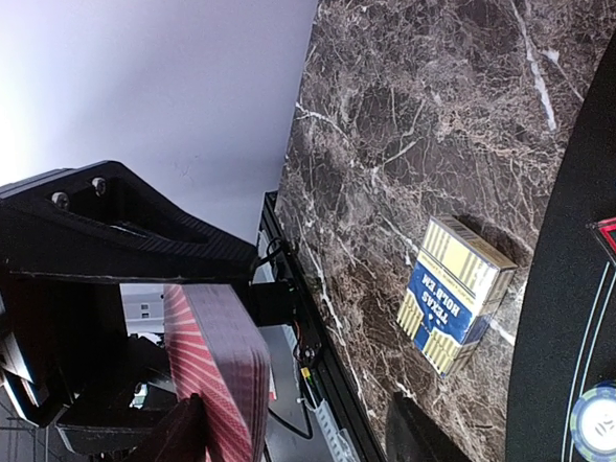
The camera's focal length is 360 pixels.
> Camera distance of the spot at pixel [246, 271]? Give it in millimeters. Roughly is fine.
100
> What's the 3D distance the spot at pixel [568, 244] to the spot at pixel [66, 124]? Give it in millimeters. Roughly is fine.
599
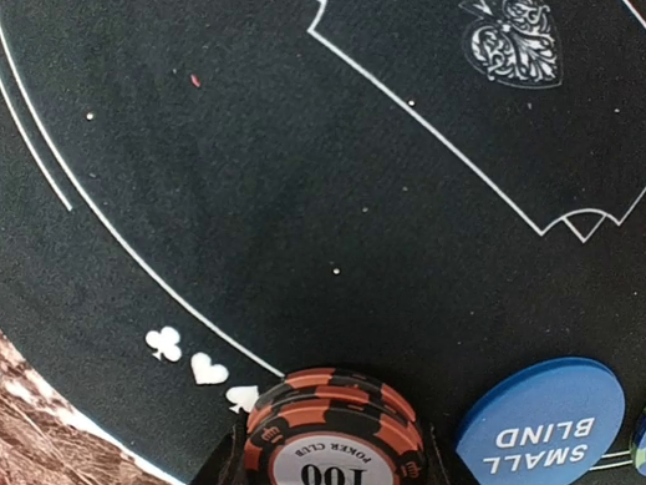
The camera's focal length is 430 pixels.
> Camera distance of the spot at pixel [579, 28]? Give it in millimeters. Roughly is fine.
65
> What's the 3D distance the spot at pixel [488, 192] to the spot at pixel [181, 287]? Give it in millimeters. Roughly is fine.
63
